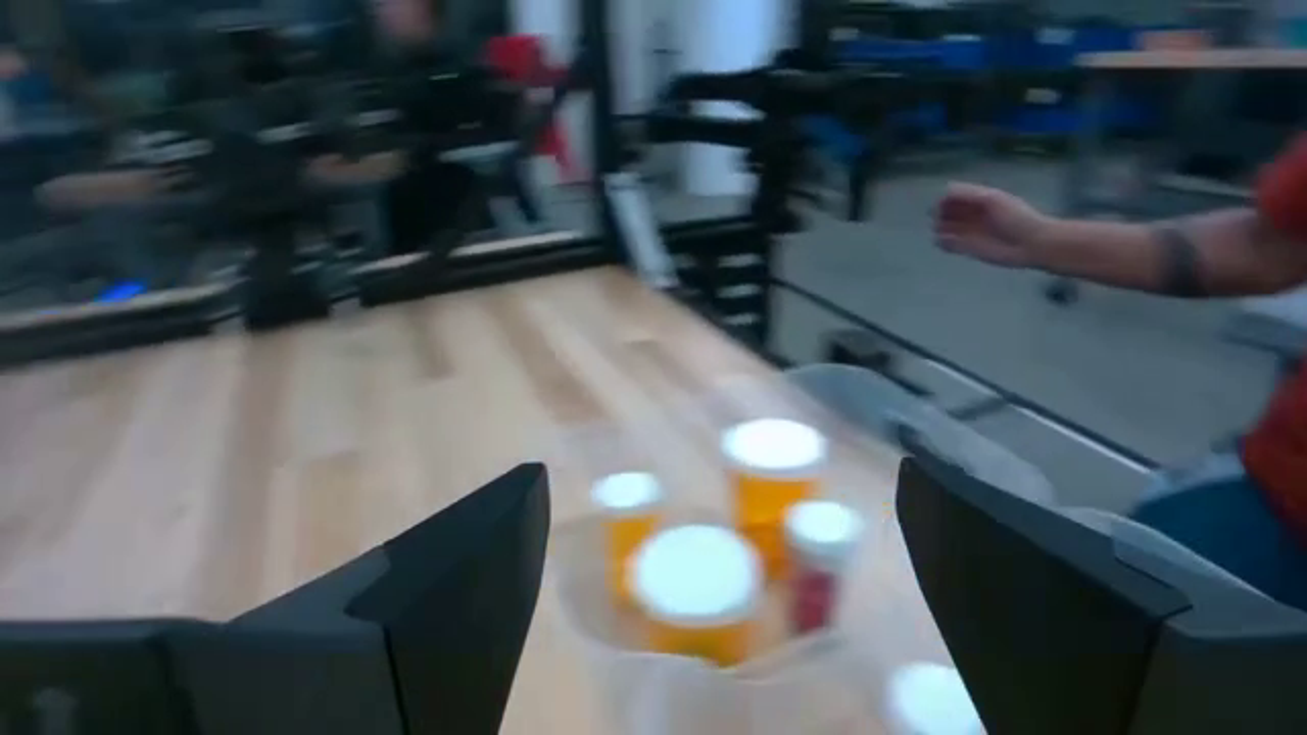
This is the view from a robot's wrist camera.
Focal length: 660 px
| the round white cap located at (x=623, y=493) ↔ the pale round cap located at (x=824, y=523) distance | 3.4 inches. |
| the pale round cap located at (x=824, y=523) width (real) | 1.2 inches. |
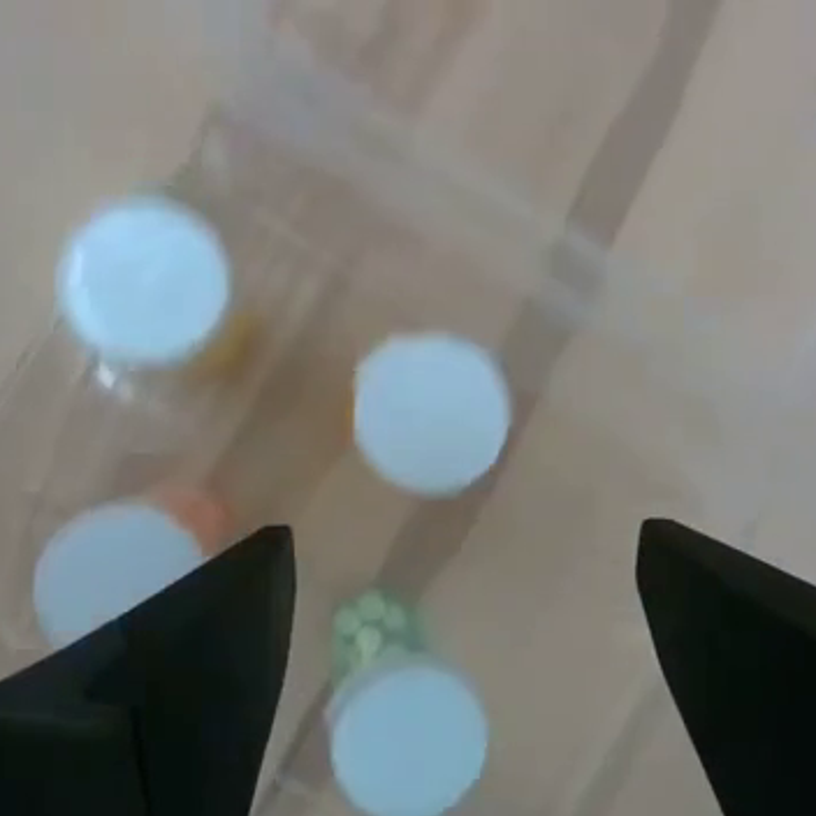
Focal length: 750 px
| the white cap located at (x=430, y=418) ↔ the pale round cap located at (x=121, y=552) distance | 2.1 inches. |
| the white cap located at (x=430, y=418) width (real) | 1.0 inches. |
